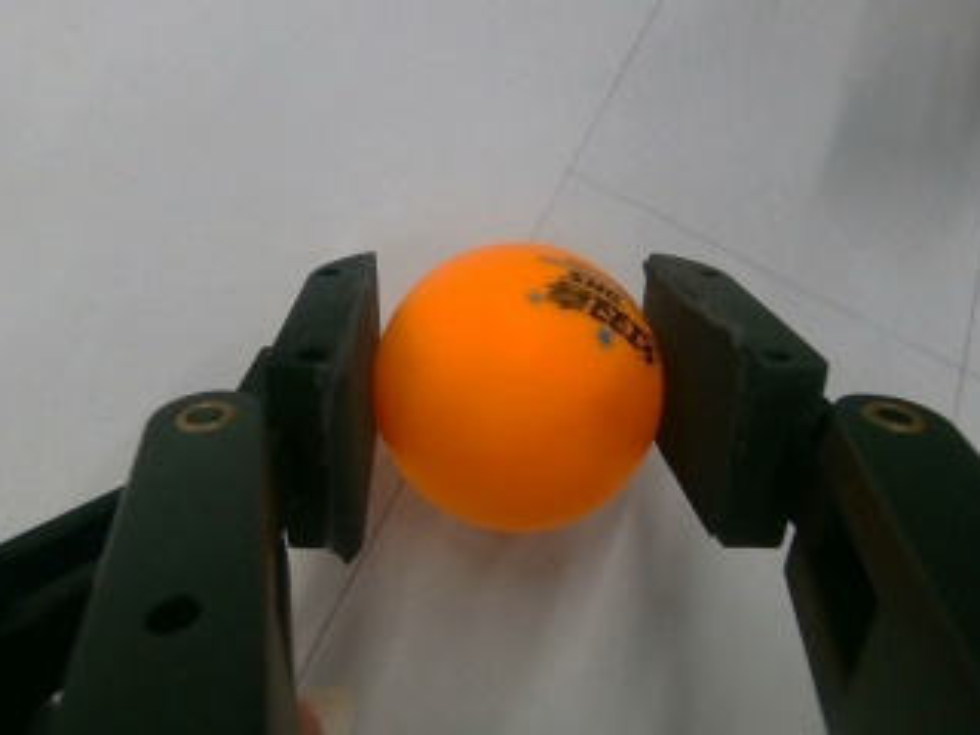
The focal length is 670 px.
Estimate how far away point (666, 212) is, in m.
0.142
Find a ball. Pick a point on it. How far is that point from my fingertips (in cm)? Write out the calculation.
Where the fingertips would meet: pixel (497, 338), depth ≈ 10.8 cm
Ball: pixel (516, 393), depth ≈ 8.2 cm
Ahead = object depth - fingertip depth = 8.2 - 10.8 = -2.6 cm
Right of the fingertips ≈ 0.1 cm
Down from the fingertips ≈ 0.8 cm
Distance = √(ahead² + right² + down²) = √((-2.6)² + 0.1² + 0.8²) = 2.7 cm
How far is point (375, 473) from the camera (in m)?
0.111
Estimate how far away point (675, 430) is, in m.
0.098
